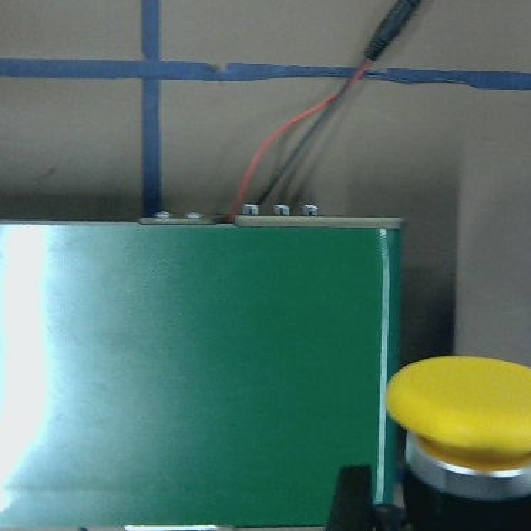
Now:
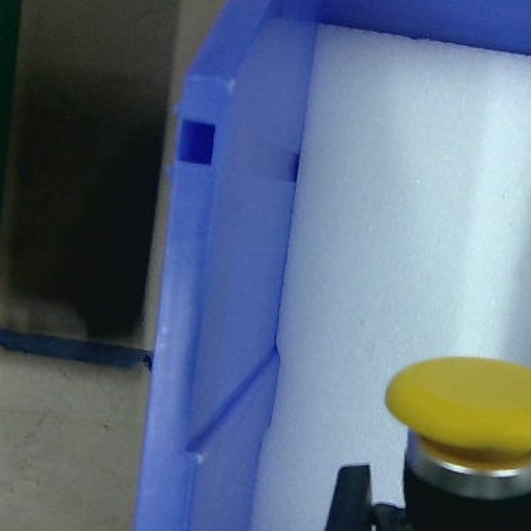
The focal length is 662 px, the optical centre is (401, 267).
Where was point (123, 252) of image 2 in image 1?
hidden
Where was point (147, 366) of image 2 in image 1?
hidden
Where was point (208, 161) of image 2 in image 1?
out of view
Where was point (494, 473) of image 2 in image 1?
moved
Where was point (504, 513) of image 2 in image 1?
moved
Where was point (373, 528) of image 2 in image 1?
on the gripper
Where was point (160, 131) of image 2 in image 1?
[452, 299]
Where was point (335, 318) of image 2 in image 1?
out of view
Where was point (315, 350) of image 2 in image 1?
out of view
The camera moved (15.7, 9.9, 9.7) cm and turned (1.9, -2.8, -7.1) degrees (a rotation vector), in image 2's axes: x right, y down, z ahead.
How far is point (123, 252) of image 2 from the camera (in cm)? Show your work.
In image 1: hidden, so can't triangulate
Depth ≈ 30.6 cm
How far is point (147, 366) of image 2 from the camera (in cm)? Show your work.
In image 1: hidden, so can't triangulate
Depth ≈ 30.6 cm
